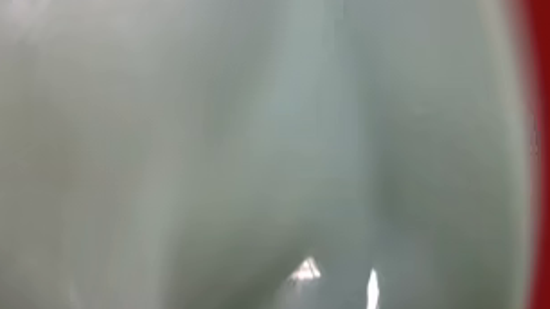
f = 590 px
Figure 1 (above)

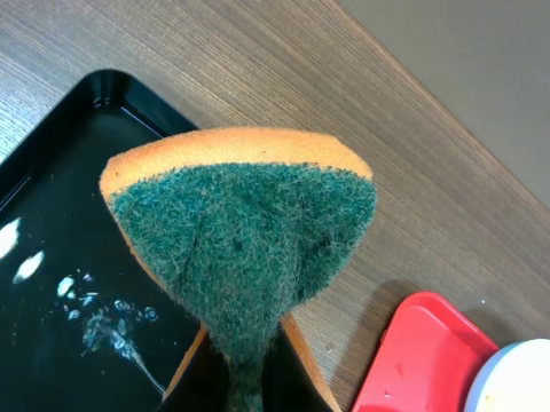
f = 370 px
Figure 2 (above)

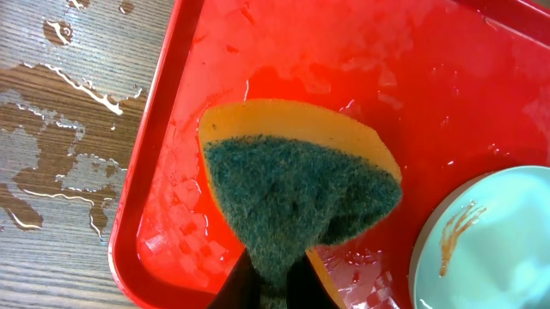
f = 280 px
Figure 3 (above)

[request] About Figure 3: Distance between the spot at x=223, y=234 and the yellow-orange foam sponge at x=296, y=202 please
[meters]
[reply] About 0.152 m.
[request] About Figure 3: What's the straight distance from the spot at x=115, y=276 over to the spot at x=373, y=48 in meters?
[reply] About 0.243 m.
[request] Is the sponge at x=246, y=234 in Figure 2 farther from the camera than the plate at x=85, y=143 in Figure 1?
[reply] No.
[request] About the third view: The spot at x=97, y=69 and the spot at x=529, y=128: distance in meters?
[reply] About 0.343 m.
